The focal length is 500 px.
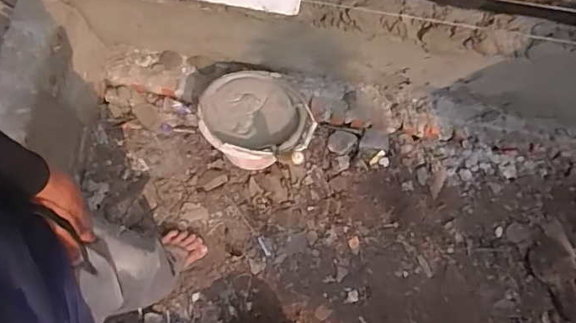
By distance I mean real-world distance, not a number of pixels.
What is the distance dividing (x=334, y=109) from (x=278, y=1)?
423mm

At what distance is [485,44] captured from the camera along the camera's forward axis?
44.48 inches

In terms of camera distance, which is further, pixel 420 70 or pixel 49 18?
pixel 420 70

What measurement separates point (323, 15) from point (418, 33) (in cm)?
21.9

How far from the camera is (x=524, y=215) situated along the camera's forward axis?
1376mm

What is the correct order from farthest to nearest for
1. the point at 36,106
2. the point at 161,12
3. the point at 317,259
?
1. the point at 317,259
2. the point at 161,12
3. the point at 36,106

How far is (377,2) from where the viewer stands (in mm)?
1125

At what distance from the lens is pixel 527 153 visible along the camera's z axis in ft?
4.583

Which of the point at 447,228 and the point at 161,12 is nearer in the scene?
the point at 161,12

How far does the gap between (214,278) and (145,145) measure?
413 millimetres

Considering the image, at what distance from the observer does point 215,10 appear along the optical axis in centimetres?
117.2

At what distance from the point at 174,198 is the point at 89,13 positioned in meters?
0.539

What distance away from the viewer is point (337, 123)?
4.726ft

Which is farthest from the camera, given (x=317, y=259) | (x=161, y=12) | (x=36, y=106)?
(x=317, y=259)

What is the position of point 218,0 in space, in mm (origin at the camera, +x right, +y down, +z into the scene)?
(-162, -373, 1130)

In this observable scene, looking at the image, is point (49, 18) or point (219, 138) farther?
point (219, 138)

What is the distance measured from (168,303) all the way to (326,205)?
0.482 m

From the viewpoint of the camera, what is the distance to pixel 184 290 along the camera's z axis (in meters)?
1.314

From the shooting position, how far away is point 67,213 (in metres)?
0.540

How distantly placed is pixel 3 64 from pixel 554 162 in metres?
1.401

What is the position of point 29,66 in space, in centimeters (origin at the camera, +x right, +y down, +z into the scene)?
(-57.8, -21.2, 108.0)

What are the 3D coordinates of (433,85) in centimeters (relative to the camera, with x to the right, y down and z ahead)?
(37.9, -20.3, 133.7)

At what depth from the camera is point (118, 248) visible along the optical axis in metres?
0.781
